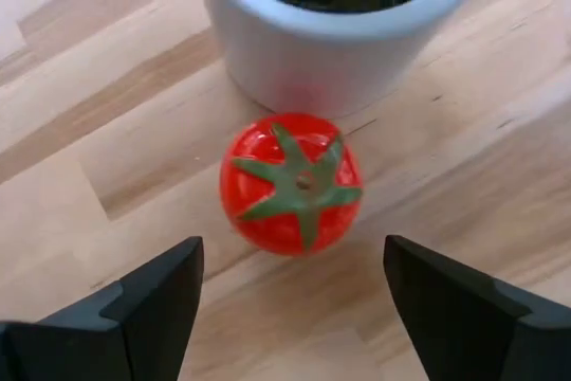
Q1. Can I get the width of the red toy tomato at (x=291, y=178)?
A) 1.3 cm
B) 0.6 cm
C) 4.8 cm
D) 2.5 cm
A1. C

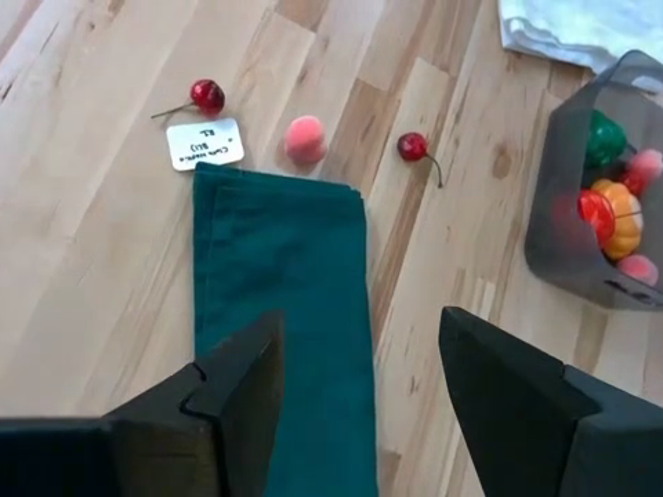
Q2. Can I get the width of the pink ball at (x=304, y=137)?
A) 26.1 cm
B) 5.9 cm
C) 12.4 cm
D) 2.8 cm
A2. D

